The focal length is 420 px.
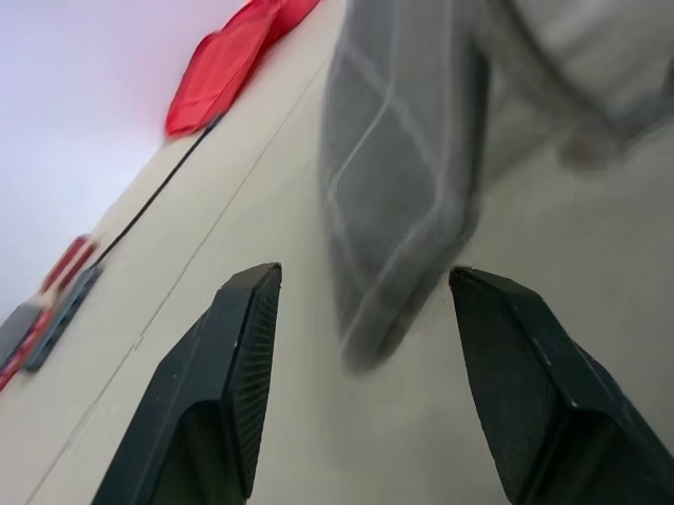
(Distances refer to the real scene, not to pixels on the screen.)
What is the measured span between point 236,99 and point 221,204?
281 millimetres

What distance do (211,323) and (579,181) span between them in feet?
0.38

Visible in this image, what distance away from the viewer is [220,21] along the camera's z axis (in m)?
0.77

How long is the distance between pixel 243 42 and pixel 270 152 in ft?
1.08

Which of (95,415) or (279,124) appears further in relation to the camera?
(279,124)

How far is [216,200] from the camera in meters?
0.35

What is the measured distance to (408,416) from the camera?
0.10 metres

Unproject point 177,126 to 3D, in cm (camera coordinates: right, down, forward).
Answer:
(-23.2, -18.9, 61.4)

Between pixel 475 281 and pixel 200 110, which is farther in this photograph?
pixel 200 110

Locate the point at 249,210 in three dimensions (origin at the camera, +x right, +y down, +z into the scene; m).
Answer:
(-0.060, -0.030, 0.292)

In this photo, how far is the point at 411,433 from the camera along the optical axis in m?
0.10

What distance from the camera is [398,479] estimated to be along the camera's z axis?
9.2cm

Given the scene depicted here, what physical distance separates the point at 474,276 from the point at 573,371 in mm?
31

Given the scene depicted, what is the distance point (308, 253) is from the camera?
7.94 inches

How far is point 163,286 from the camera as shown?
1.008 ft

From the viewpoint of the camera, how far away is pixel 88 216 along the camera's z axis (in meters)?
0.63

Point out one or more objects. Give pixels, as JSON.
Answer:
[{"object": "table", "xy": [264, 210]}]

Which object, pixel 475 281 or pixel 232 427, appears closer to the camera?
pixel 232 427
